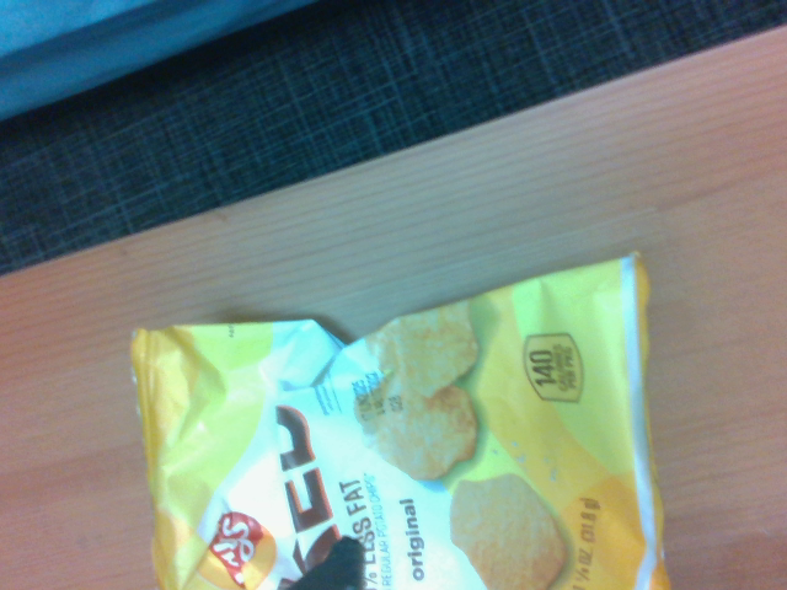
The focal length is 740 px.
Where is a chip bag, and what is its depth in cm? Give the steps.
Pixel: (471, 441)
Endpoints: (147, 457), (646, 422)
Span in pixels = √((646 - 147)² + (457 - 422)²) = 500 px
Physical span ≈ 14.2 cm
Distance = focal length × physical span / span in pixels = 740 × 14.2 / 500 = 21.0 cm
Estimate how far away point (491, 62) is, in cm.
71.3
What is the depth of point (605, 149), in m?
0.224
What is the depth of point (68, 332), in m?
0.264
